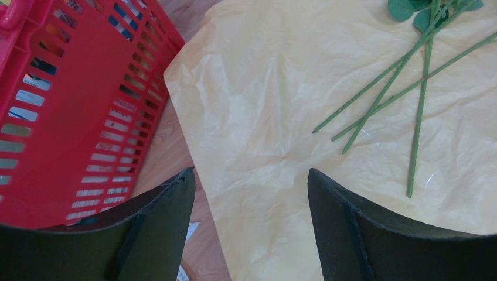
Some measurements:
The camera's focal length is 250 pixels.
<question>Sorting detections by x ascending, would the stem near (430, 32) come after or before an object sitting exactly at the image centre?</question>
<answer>after</answer>
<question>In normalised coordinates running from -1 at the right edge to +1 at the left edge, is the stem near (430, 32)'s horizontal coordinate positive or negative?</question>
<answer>negative</answer>
